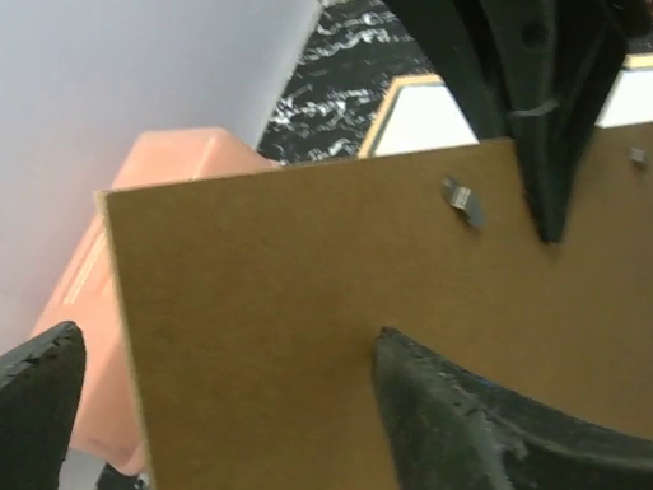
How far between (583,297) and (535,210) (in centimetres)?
5.8

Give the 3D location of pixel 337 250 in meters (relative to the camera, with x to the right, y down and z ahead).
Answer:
(0.002, 0.001, 0.150)

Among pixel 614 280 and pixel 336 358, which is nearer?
pixel 336 358

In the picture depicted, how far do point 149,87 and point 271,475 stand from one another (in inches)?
30.81

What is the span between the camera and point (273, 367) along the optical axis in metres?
0.137

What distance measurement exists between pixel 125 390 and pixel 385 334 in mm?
515

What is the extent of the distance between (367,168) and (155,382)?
0.083m

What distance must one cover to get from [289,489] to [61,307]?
1.993ft

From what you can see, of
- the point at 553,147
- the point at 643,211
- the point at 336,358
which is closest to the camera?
the point at 336,358

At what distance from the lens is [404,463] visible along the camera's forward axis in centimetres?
12.7

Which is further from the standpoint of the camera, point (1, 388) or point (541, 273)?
point (541, 273)

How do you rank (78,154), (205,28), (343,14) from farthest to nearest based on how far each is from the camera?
(343,14) → (205,28) → (78,154)

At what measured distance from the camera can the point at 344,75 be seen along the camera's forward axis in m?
0.917

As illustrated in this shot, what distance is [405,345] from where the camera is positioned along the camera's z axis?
0.429 ft

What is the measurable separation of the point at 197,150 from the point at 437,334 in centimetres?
52.6

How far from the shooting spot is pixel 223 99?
92.0cm

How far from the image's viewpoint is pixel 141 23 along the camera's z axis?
0.793 m

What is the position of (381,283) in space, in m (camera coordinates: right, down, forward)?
(0.015, 0.011, 0.163)

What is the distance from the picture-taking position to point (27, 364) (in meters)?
0.102

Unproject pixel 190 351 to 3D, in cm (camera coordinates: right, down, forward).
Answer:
(-3.1, 2.4, 12.0)

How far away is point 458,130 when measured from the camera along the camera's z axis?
71.9cm

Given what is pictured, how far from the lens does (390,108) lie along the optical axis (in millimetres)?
802

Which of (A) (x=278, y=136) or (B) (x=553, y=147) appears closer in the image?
(B) (x=553, y=147)
